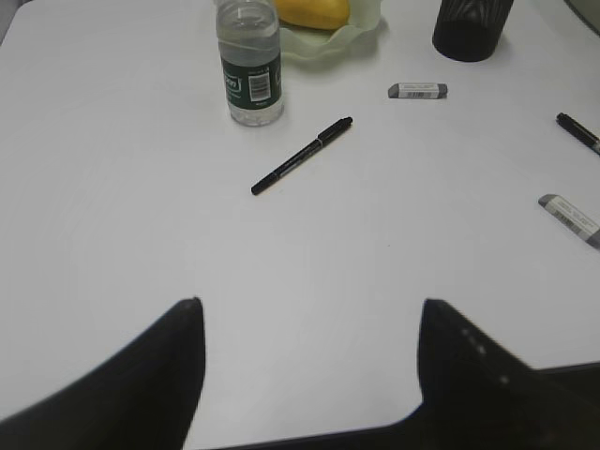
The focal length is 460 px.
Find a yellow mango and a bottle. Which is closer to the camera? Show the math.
Yellow mango: pixel (323, 14), depth ~ 57.0 cm
Bottle: pixel (247, 22), depth ~ 41.5 cm
Compare the depths: 41.5 < 57.0
Answer: bottle
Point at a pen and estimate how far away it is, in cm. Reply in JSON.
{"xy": [342, 124], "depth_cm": 48.8}
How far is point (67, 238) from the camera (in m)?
0.414
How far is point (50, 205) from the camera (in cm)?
43.5
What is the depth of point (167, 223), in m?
0.424
